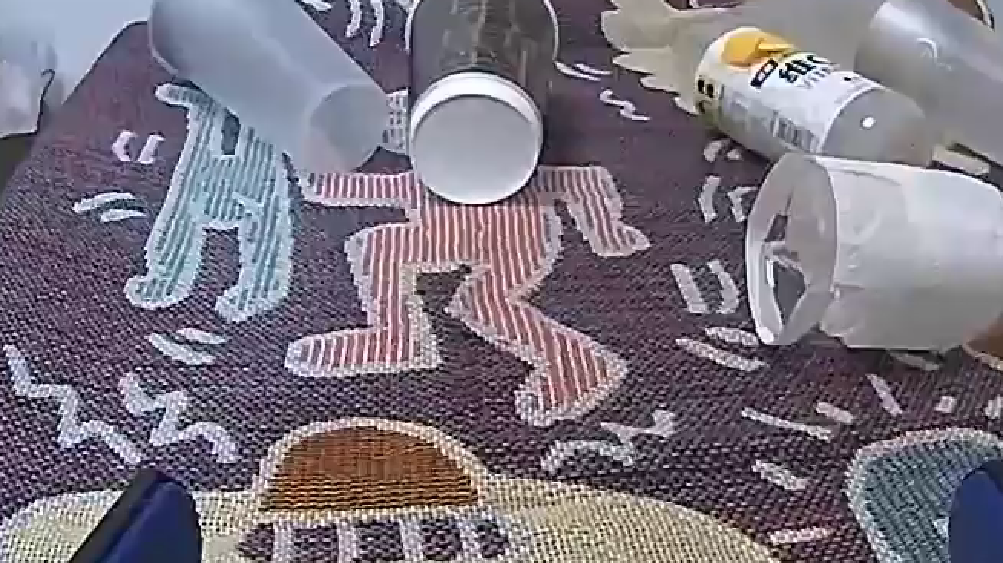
Which half of the photo, right or left, would you crop off to keep the frosted cup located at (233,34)?
right
With pixel x increasing to the right, is the frosted cup's x-coordinate minus the image centre's x positive or negative?
negative
